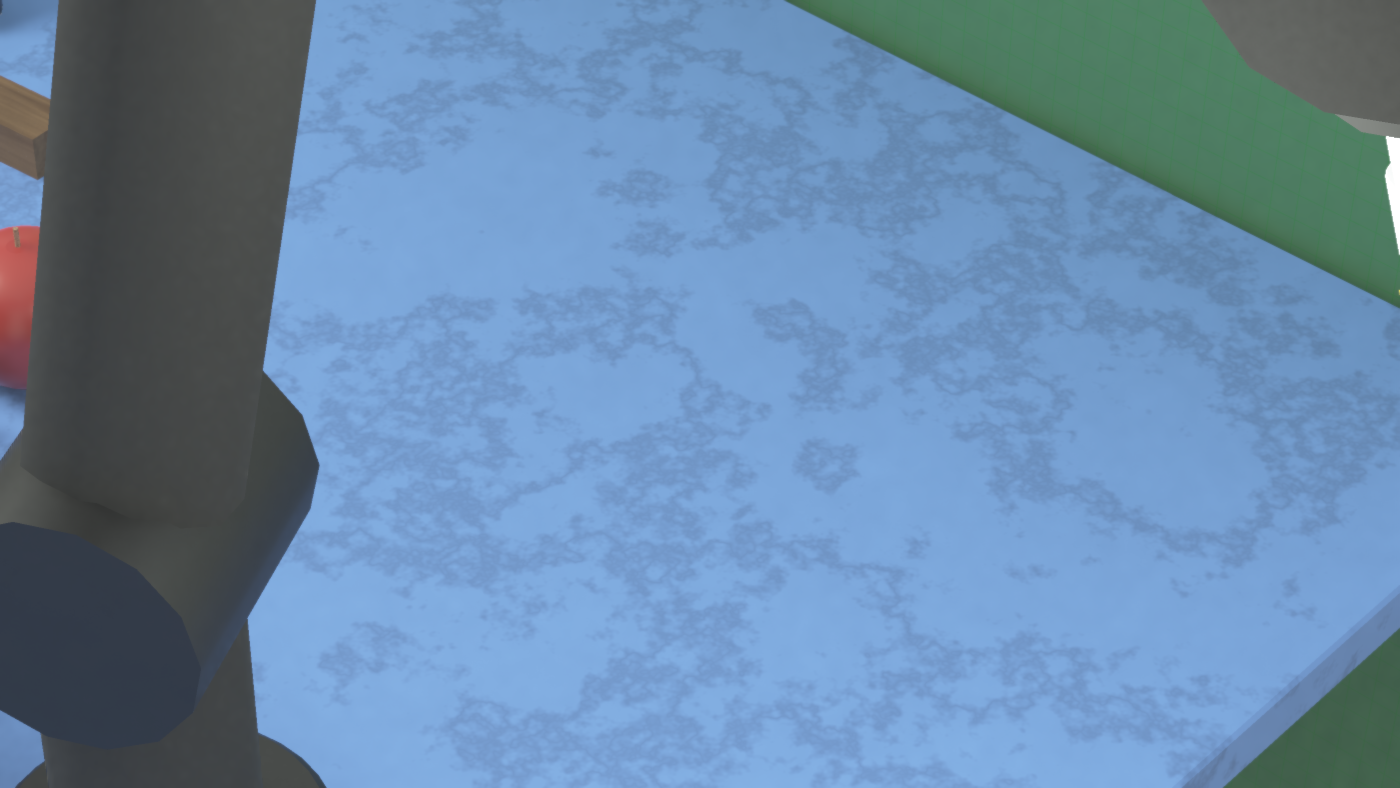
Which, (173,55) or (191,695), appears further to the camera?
(191,695)

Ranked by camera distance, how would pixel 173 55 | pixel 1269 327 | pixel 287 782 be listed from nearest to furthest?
pixel 173 55
pixel 287 782
pixel 1269 327

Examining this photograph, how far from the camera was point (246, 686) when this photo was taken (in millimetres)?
1316

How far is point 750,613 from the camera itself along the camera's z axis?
153.4cm

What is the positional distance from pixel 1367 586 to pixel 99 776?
0.585 metres

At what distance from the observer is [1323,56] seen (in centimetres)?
91.8

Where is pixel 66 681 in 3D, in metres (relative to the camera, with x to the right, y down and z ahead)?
(-0.228, 0.103, 1.246)

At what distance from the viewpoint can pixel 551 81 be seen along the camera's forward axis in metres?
1.853

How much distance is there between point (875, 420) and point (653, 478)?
0.113m

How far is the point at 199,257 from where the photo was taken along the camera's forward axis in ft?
3.729

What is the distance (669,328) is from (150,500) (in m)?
0.517

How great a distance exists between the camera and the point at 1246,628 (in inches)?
60.28

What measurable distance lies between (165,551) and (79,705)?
0.259ft

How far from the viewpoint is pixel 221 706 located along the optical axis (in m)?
1.298

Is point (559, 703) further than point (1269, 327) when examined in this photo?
No

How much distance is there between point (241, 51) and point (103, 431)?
0.171 meters

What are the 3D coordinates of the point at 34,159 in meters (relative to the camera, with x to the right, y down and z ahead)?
(-0.339, -0.120, 1.768)

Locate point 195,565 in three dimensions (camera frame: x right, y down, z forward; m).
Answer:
(-0.178, 0.060, 1.222)

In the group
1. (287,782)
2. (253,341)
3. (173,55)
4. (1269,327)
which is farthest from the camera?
(1269,327)

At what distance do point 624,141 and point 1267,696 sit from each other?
19.60 inches

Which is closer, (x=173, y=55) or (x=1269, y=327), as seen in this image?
(x=173, y=55)

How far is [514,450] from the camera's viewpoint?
1617 mm

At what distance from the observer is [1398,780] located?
1889 mm
